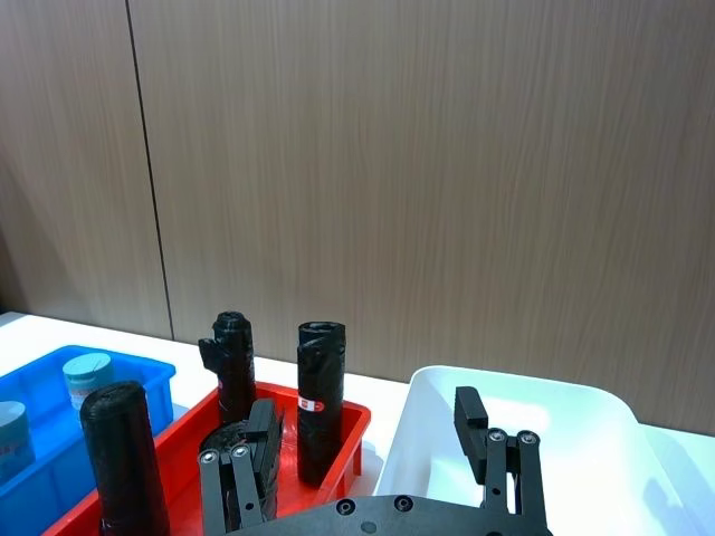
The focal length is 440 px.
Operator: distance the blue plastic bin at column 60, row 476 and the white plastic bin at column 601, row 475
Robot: 19.6 inches.
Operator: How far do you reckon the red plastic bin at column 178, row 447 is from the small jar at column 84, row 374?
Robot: 6.1 inches.
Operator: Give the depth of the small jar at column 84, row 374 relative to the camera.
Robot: 19.3 inches.
